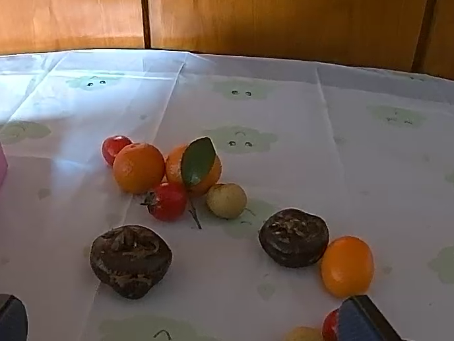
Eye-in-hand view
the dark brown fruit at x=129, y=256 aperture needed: 0.04 metres
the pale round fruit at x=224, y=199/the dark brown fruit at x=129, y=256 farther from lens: The pale round fruit
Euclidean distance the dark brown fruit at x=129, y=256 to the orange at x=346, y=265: 0.13 metres
